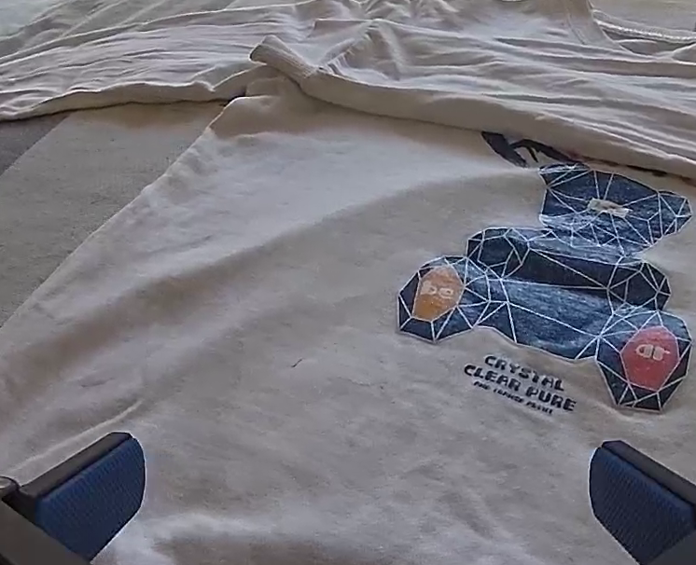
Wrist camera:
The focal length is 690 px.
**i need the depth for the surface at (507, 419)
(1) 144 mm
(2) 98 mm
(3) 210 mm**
3

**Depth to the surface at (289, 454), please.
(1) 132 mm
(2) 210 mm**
2

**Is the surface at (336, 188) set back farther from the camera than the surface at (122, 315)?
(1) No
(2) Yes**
2

